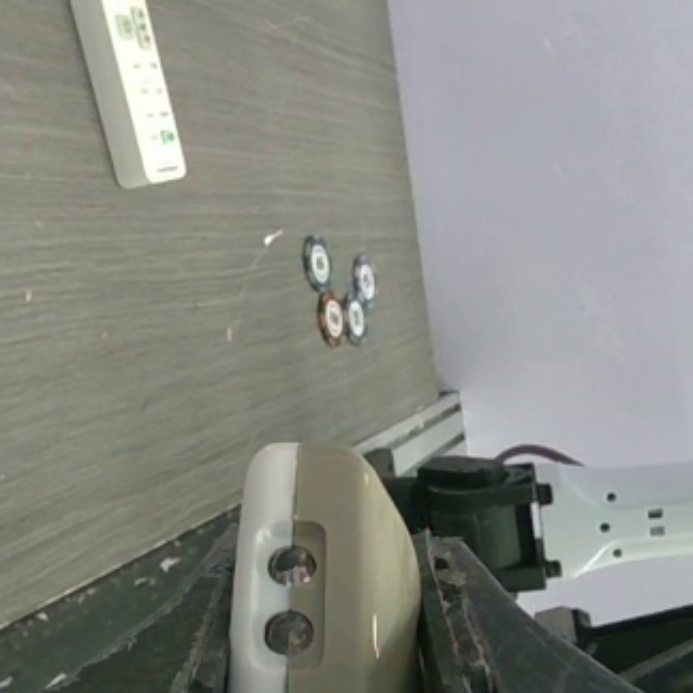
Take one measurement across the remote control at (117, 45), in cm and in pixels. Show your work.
Actual size ≈ 3.6 cm
Edge pixels: (84, 54), (155, 36)
Size in pixels = sqrt((155 - 84)^2 + (54 - 36)^2) = 73 px
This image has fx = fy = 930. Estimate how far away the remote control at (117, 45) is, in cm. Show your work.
Depth = focal length * actual size / size in pixels = 930 * 3.6 / 73 = 45.9 cm
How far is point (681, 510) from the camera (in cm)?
53.6
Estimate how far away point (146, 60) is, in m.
0.445
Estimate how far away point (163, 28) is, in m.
0.495
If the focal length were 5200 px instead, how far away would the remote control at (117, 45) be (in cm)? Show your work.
Depth = focal length * actual size / size in pixels = 5200 * 3.6 / 73 = 256.4 cm
